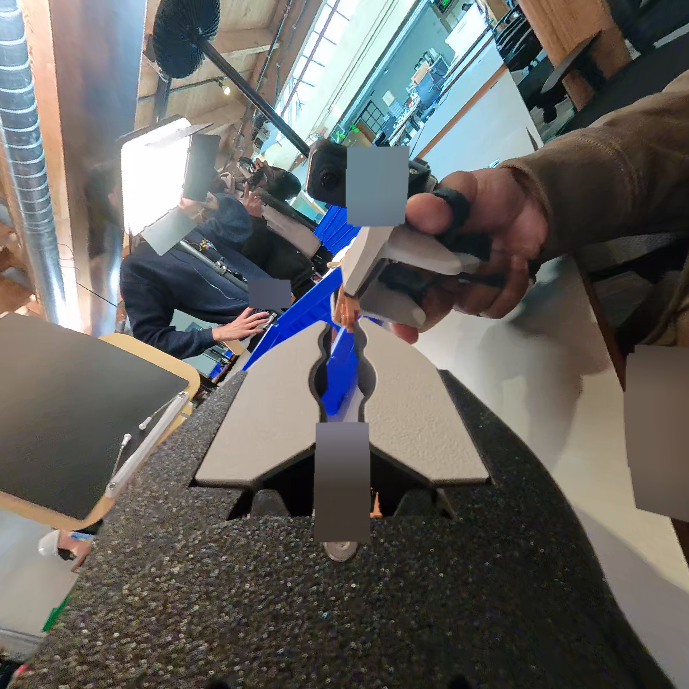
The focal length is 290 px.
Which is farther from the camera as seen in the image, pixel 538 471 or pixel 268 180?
pixel 268 180

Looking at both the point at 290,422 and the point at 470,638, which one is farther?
the point at 290,422

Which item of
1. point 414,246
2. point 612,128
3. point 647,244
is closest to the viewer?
point 414,246

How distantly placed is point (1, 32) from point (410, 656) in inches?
103.85

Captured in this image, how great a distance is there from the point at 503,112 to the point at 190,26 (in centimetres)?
136.2

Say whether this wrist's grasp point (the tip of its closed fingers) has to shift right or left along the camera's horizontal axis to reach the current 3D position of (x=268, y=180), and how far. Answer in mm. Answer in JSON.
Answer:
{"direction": "left", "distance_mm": 357}

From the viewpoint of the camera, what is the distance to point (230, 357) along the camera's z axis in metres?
4.06

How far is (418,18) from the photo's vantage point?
4687 mm

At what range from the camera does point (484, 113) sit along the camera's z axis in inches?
42.91

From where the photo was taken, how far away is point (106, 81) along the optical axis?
1.95m

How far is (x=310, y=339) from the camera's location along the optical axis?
11.1cm

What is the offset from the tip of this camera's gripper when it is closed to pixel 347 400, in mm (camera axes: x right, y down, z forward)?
(5, 83, 237)

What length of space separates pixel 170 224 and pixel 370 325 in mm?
986

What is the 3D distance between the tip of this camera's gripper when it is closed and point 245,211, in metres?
1.18

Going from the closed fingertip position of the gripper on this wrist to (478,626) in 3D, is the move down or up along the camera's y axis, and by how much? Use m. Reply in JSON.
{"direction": "down", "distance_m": 0.049}

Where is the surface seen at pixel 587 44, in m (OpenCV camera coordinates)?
(0.862, -1.063, 1.024)

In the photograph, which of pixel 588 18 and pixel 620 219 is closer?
pixel 620 219

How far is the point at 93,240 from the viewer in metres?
3.36

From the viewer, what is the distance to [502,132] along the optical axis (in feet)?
2.62

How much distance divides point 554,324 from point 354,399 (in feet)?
0.74

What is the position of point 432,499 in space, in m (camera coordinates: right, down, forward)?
(0.019, 0.034, 0.062)

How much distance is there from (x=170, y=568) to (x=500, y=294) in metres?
0.22

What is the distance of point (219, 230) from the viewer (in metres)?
1.16

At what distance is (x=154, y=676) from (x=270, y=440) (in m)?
0.04

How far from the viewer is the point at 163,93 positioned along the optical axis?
314.0 centimetres

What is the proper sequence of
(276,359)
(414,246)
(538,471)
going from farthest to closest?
1. (414,246)
2. (276,359)
3. (538,471)

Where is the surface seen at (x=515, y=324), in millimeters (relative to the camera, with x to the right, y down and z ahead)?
(139, -17, 236)
